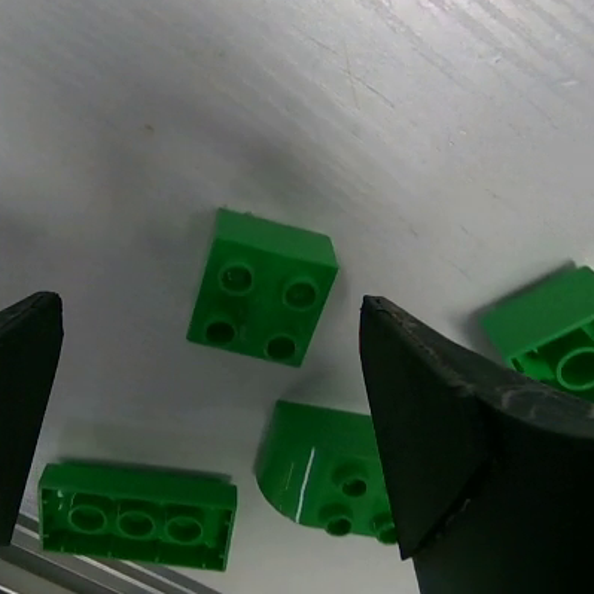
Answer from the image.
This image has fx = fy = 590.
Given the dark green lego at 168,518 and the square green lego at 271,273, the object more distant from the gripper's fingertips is the dark green lego.
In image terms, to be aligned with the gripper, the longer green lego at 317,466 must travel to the left.
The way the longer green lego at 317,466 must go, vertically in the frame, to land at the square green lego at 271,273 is up.
